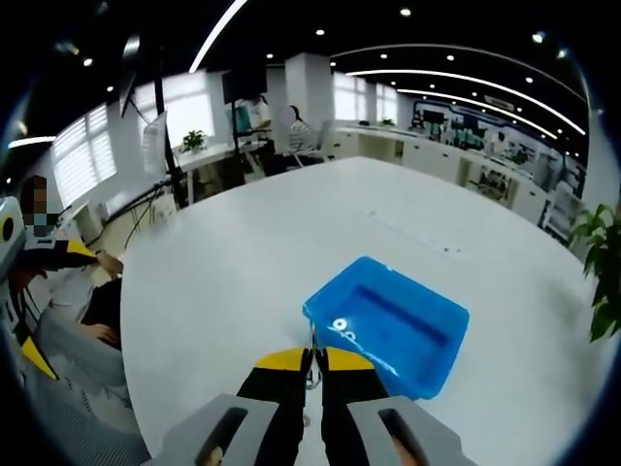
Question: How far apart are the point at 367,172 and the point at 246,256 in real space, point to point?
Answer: ~63.8 cm

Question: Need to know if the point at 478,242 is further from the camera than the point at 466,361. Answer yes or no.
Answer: yes

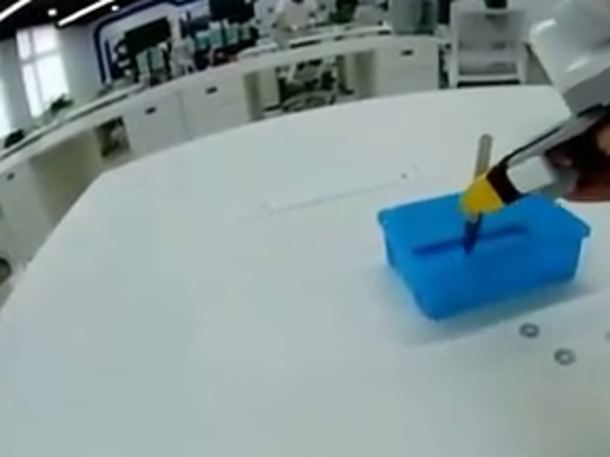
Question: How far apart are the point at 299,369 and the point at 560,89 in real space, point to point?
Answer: ~27.1 cm

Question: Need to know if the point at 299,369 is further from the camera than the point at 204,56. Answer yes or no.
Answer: no

